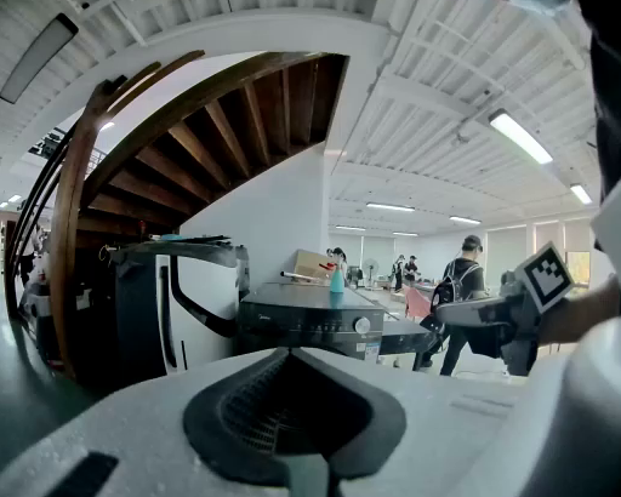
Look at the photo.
1. depth of the washing machine at (307,313)
A: 1.41 m
B: 0.68 m
B: 0.68 m
2. distance the point at (275,233) and the washing machine at (307,313)
A: 2.49 m
B: 3.98 m
C: 1.56 m
C: 1.56 m
3. Estimate depth: the point at (372,177).
A: 3.24 m
B: 7.03 m
C: 4.77 m
A: 3.24 m
